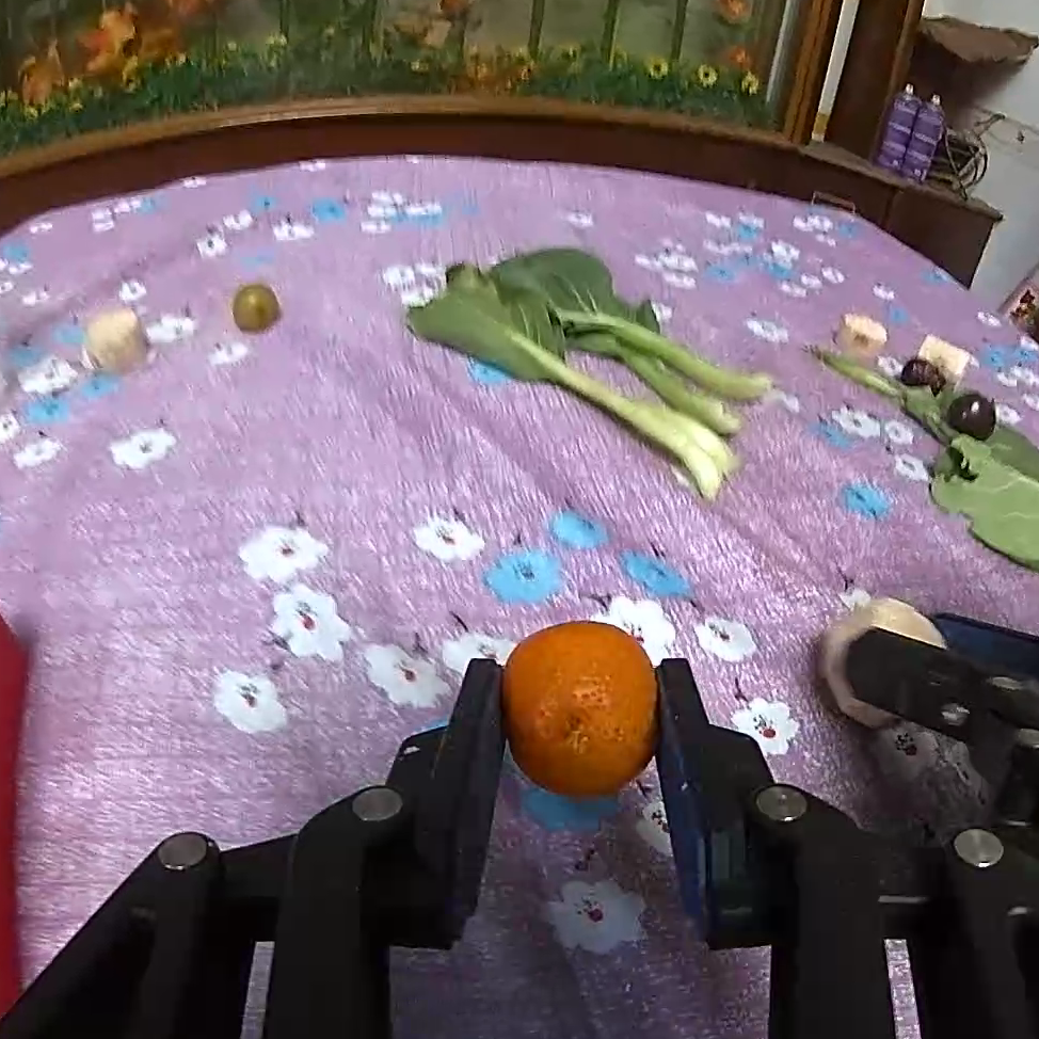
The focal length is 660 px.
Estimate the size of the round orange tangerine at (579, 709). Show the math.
True span ≈ 2.6 cm
Opposite edges: (504, 709), (656, 709)
Span in pixels = 656 - 504 = 152 px
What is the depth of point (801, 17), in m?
1.071
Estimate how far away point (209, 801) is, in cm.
12.6
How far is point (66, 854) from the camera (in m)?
0.104
